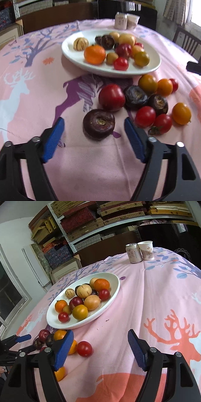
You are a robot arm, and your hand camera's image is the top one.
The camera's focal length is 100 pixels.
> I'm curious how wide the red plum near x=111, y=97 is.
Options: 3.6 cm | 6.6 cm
3.6 cm
